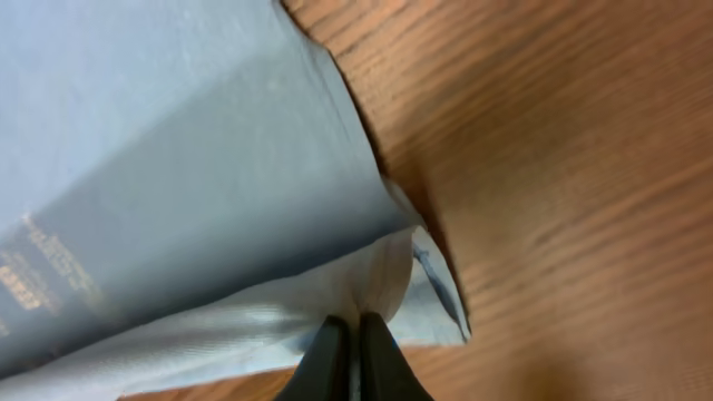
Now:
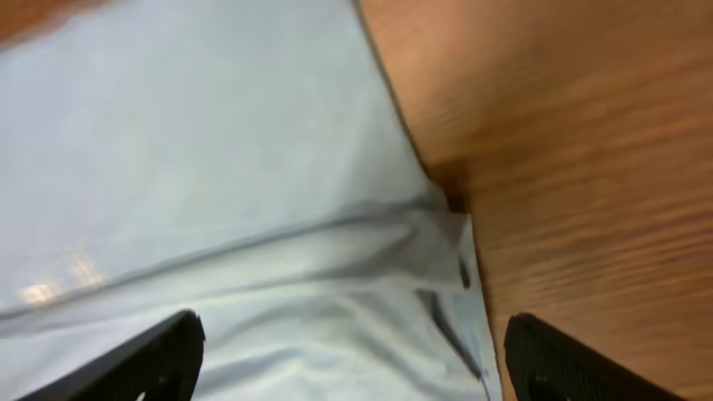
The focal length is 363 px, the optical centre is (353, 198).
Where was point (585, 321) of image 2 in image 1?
[505, 156]
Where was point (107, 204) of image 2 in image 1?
[28, 166]
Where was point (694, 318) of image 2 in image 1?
[609, 119]
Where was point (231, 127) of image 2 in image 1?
[112, 46]
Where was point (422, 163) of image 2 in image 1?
[298, 27]
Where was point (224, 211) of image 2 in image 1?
[133, 139]
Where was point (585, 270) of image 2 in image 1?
[489, 97]
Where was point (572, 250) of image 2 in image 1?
[469, 79]
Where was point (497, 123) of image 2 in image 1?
out of view
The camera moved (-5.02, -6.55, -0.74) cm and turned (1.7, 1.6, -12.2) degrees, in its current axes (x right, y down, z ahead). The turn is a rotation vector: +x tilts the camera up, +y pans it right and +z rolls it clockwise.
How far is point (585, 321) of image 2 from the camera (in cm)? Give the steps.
Same point in image 1: (505, 156)
Lens distortion: small
Without the rotation = (505, 156) rotated by (-1.7, -1.6, 12.2) degrees = (497, 199)
Shift in y = 199 - 321 = -122 px
Pixels from centre = 199 - 198 = 1 px
Depth = (focal length * move down - pixels from centre * move ahead) / shift = (363 * (-6.55) - 1 * (-0.74)) / (-122) = (-2377.65 - (-0.74)) / (-122) = -2376.91 / (-122) = 19.5 cm
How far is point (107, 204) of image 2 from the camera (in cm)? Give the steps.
Same point in image 1: (28, 166)
Lens distortion: small
Without the rotation = (28, 166) rotated by (-1.7, -1.6, 12.2) degrees = (24, 106)
Shift in y = 106 - 204 = -98 px
Pixels from centre = 106 - 198 = -92 px
Depth = (focal length * move down - pixels from centre * move ahead) / shift = (363 * (-6.55) - (-92) * (-0.74)) / (-98) = (-2377.65 - 68.08) / (-98) = -2445.73 / (-98) = 25.0 cm
